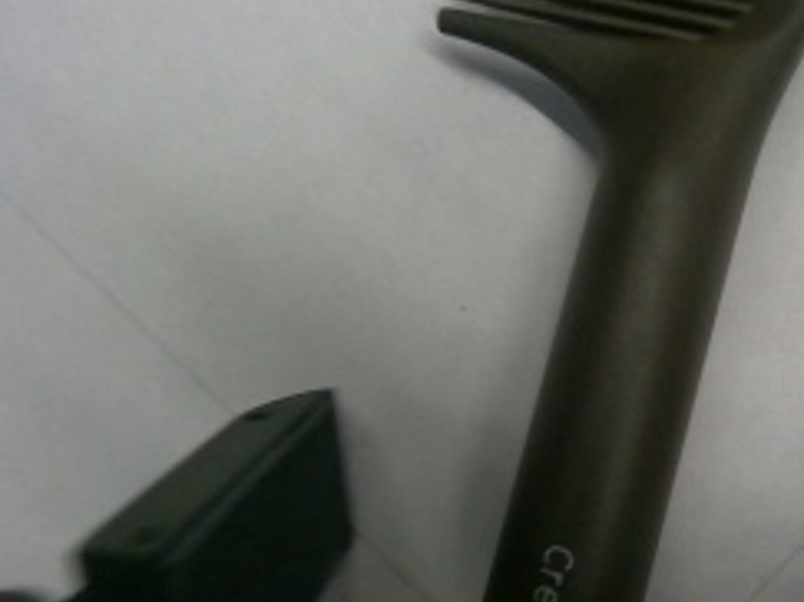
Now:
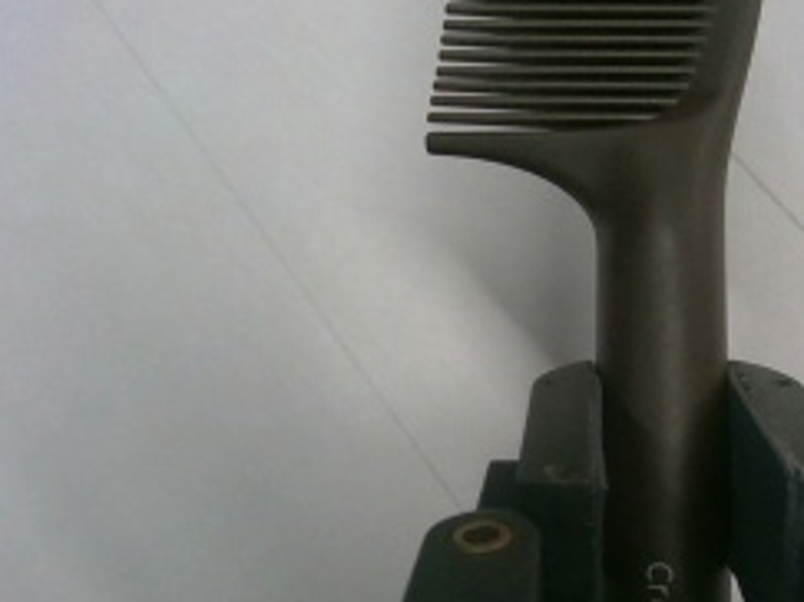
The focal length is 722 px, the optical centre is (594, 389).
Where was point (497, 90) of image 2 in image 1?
moved
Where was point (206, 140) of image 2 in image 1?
out of view
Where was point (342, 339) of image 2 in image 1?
[94, 273]
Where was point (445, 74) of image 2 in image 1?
out of view
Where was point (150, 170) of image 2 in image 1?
out of view
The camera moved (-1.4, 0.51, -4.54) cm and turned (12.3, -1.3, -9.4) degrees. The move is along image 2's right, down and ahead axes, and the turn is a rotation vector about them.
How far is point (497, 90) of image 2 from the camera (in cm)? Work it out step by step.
Match in image 1: it moved, so can't triangulate
Depth by eye ≈ 9.1 cm
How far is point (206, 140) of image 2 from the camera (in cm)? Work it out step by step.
Match in image 1: out of view, so can't triangulate
Depth by eye ≈ 16.3 cm
